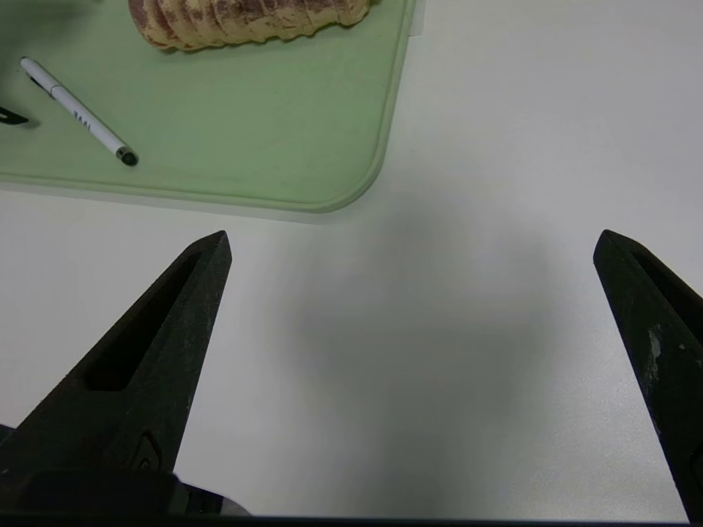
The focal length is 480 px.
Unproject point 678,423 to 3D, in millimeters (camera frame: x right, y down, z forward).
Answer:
(55, 27, 77)

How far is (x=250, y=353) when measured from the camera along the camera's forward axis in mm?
240

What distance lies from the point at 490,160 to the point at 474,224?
0.108 ft

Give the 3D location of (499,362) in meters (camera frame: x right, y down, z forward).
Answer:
(0.064, 0.043, 0.202)

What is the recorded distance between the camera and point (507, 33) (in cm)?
23.9

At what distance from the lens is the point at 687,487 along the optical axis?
0.242ft

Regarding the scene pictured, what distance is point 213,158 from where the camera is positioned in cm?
27.5

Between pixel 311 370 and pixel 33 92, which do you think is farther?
pixel 33 92

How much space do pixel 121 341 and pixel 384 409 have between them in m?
0.148

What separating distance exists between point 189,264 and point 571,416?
0.162m

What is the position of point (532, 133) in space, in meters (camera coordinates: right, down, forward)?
(0.086, -0.062, 0.222)

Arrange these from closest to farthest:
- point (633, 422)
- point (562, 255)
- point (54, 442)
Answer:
point (54, 442)
point (633, 422)
point (562, 255)

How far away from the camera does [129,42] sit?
12.58 inches

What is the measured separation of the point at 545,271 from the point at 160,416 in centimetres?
17.2

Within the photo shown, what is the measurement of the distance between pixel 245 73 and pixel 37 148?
155 mm

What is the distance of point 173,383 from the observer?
0.289ft

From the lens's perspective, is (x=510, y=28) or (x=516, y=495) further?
(x=510, y=28)

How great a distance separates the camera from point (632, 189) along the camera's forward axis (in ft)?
0.664

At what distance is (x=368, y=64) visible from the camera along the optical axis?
0.845ft

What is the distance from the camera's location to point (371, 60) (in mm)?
258

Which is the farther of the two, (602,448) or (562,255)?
(562,255)

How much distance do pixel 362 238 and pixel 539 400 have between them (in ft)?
0.357

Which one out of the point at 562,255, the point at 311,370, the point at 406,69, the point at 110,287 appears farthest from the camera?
the point at 110,287
